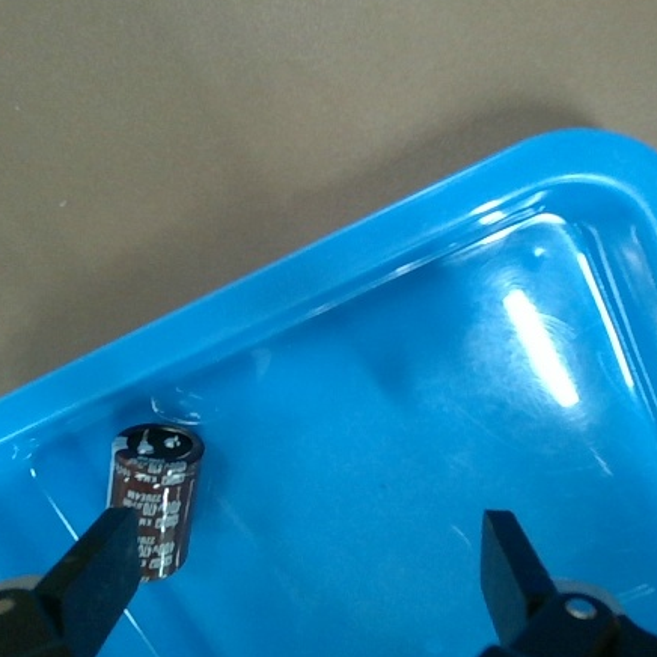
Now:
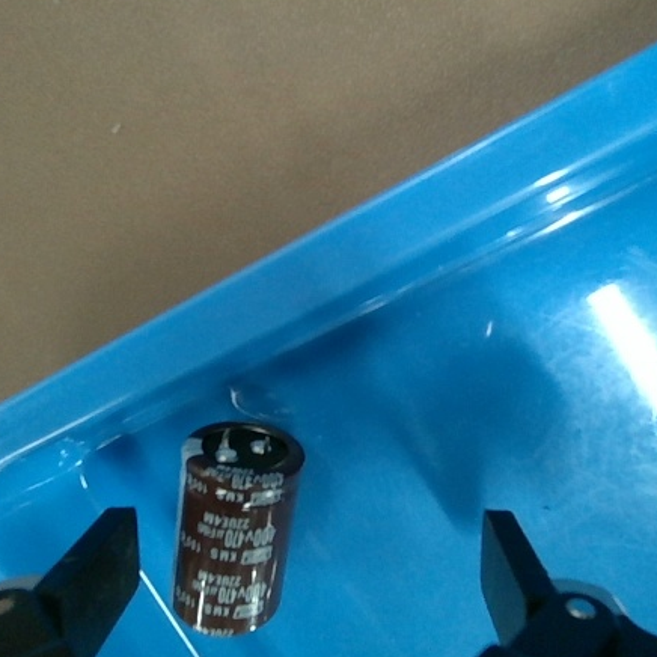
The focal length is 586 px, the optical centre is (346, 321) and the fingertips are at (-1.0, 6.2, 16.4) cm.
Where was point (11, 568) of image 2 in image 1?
out of view
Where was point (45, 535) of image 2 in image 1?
[4, 512]
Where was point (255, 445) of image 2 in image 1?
[167, 441]
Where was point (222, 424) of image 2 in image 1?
[143, 425]
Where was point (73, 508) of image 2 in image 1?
[25, 491]
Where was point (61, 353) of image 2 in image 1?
[13, 374]
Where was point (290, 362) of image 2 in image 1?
[199, 378]
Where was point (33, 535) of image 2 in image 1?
out of view
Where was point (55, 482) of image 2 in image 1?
[10, 471]
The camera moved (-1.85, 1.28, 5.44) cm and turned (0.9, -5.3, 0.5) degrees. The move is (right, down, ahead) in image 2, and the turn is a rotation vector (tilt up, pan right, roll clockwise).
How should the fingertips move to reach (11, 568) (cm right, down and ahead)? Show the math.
In image 1: out of view, so can't triangulate
Estimated depth ≈ 15.2 cm
Right of the camera = (x - centre x) · depth / focal length = (11 - 346) · 15.2 / 586 = -8.7 cm
Down from the camera = (y - centre y) · depth / focal length = (568 - 321) · 15.2 / 586 = 6.4 cm
From the fingertips = (right, down, depth) - fingertips = (-8.7, 6.4, 15.2) - (-1.0, 6.2, 16.4) = (-7.7, 0.2, -1.2) cm
If I closed now, would that point be between the fingertips? no
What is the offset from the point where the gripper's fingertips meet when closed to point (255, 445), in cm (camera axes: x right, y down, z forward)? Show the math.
In image 1: (167, 441)
Lens distortion: small
Corrected for the turn = (167, 441) rotated by (-0.9, 5.3, -0.5) degrees = (225, 449)
Disparity in x = 225 - 255 = -30 px
Pixels from centre = 225 - 346 = -121 px
Depth = (focal length · move right - pixels from centre · move ahead) / disparity = (586 · (-1.85) - (-121) · 5.44) / (-30) = (-1084.1 - (-658.24)) / (-30) = -425.86 / (-30) = 14.2 cm
Right of the camera = (x - centre x) · depth / focal length = (255 - 346) · 14.2 / 586 = -2.2 cm
Down from the camera = (y - centre y) · depth / focal length = (445 - 321) · 14.2 / 586 = 3.0 cm
From the fingertips = (right, down, depth) - fingertips = (-2.2, 3.0, 14.2) - (-1.0, 6.2, 16.4) = (-1.2, -3.2, -2.2) cm
If I closed now, would that point be between the fingertips? no
